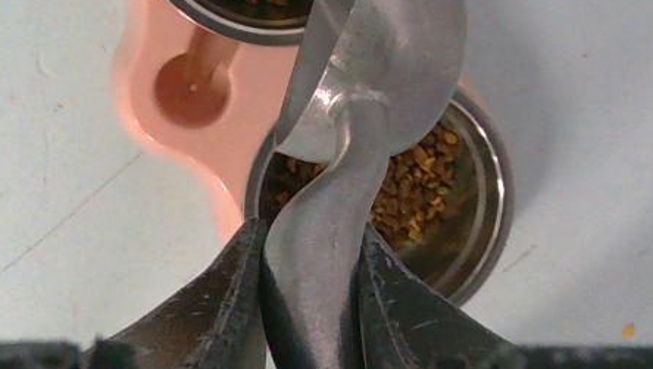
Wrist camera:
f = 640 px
Give me the difference in range between the surface at (63, 62) and the surface at (377, 128), the first being farther. Answer: approximately 6.0 inches
From the camera, how far is the surface at (152, 174)? Answer: approximately 13.1 inches
How far does the camera sit from the surface at (615, 322)? Answer: approximately 16.2 inches
Determine whether the surface at (313, 269) or the surface at (552, 212) is closer to the camera. Answer: the surface at (313, 269)
